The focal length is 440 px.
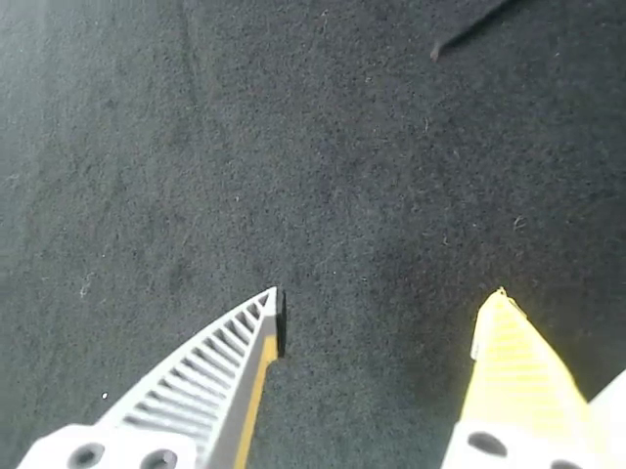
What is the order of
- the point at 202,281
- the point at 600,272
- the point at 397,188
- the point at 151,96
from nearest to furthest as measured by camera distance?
the point at 600,272 → the point at 397,188 → the point at 202,281 → the point at 151,96

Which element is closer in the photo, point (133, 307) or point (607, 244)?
point (607, 244)

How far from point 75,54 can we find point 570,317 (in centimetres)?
27.4

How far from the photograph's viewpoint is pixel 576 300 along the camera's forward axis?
13.1cm

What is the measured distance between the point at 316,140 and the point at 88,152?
0.423 feet

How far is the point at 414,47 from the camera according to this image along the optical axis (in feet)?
0.562

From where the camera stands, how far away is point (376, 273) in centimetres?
15.7

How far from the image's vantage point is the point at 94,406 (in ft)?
0.638

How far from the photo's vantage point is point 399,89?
170 millimetres

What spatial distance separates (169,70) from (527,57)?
160 mm

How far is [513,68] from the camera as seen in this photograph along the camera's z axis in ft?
0.507

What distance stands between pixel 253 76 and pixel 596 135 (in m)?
0.134

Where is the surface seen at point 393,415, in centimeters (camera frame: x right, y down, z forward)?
(2.9, 6.0, 14.4)

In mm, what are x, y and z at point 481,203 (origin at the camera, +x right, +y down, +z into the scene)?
(59, -8, 148)

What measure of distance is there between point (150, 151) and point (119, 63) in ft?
0.203

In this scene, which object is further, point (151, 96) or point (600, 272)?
point (151, 96)

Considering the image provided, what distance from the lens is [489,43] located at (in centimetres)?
16.0

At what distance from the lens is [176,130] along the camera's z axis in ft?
0.692

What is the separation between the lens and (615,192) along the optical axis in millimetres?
133

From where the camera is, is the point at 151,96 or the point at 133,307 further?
the point at 151,96

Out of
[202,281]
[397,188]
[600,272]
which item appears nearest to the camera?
[600,272]

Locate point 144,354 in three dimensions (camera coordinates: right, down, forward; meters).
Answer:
(-0.067, 0.053, 0.190)

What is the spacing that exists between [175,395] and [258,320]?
30mm
